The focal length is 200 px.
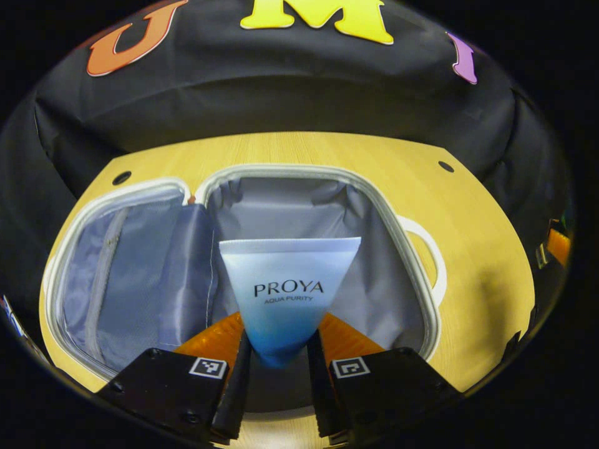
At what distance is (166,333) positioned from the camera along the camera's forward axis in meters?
0.10

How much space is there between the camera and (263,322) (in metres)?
0.09

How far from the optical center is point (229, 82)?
304mm

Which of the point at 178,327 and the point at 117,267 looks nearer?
the point at 178,327

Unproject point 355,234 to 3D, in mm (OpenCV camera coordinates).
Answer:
(72, 15, 245)

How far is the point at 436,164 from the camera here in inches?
17.80

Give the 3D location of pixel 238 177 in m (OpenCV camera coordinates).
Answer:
(-0.076, -0.068, 0.233)

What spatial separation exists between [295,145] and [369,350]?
1.467 ft

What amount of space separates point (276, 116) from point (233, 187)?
299 millimetres

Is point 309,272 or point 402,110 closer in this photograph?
point 309,272

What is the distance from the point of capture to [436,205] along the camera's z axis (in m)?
0.34

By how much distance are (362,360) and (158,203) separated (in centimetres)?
26.3

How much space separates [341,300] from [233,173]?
0.21 meters

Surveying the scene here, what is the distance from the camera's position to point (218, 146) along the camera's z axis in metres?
0.40

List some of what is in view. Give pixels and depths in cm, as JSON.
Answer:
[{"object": "white suitcase", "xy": [423, 299], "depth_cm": 13.9}, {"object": "white-to-blue skin care tube", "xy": [285, 287], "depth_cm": 7.8}]

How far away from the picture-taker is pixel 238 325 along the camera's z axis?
11.1cm

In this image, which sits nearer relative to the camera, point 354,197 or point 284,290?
point 284,290

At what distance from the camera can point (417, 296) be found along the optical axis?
0.15 m
